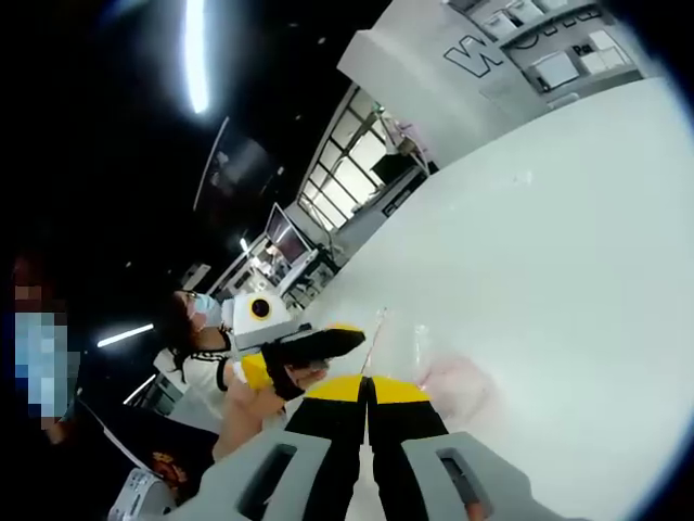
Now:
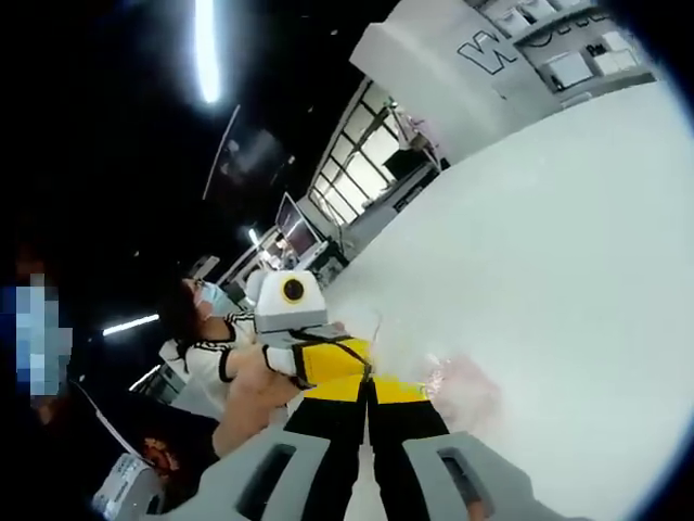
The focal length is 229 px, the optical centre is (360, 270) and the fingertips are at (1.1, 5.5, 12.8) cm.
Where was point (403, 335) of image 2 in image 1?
[397, 339]
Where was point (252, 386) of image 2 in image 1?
[243, 396]
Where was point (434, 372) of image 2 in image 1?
[431, 372]
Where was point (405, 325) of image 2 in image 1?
[397, 329]
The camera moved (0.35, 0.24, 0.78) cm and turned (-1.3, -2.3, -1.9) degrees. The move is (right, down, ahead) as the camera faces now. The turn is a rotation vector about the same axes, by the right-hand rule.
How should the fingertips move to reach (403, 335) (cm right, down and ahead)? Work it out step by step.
Match in image 1: (397, 339)
Lens distortion: small
With the camera's turn undone = (397, 339) rotated by (1.3, 2.3, 1.9) degrees = (404, 335)
Shift in x = 404 - 403 = 1 px, too small to triangulate
Estimated depth ≈ 28.3 cm
Right of the camera ≈ 5.6 cm
Down from the camera ≈ 8.4 cm
Offset = (right, down, depth) - fingertips = (5.6, 8.4, 28.3) - (1.1, 5.5, 12.8) = (4.5, 2.9, 15.5) cm
Would the fingertips close on that exact spot? no
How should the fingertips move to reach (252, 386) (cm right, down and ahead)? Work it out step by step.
Match in image 1: (243, 396)
Lens distortion: too large to triangulate
Estimated depth ≈ 23.0 cm
Right of the camera ≈ -13.2 cm
Down from the camera ≈ 14.1 cm
Offset = (right, down, depth) - fingertips = (-13.2, 14.1, 23.0) - (1.1, 5.5, 12.8) = (-14.3, 8.6, 10.2) cm
Would the fingertips close on that exact spot? no
